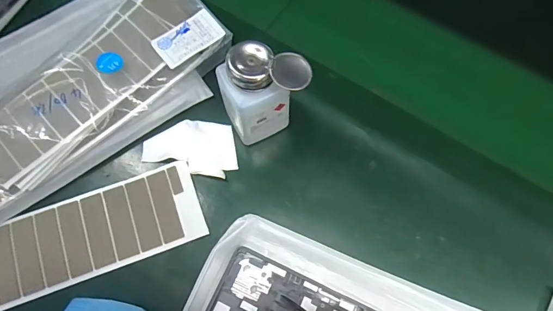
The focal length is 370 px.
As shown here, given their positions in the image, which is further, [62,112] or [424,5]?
[424,5]

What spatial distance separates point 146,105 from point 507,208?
1.209ft

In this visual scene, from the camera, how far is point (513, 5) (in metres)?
0.530

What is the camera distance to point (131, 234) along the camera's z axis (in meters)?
0.352

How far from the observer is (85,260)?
0.341 metres

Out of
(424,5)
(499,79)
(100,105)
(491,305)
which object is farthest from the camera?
(424,5)

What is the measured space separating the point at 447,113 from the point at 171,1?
321 millimetres

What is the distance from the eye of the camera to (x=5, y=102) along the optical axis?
0.372 metres

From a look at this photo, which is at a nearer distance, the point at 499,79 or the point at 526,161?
the point at 526,161

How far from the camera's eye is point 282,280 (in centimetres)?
33.4

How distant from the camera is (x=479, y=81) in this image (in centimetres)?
41.3

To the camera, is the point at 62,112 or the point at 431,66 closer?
the point at 62,112

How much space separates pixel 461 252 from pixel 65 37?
1.495 ft

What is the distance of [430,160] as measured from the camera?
0.379m

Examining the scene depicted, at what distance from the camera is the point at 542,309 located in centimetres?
32.9

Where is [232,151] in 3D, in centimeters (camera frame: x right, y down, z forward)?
(-4.5, -0.4, 37.9)

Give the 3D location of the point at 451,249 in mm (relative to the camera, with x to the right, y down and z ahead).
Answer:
(164, 88, 349)

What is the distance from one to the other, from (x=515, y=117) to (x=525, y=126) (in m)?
0.014

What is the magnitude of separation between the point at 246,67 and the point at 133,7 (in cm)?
19.3

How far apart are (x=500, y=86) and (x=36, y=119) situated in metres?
0.480

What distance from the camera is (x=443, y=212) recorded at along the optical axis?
0.361 m

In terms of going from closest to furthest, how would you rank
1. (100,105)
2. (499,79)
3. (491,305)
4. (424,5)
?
1. (491,305)
2. (100,105)
3. (499,79)
4. (424,5)

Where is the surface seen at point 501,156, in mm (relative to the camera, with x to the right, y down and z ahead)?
(229, 1, 378)
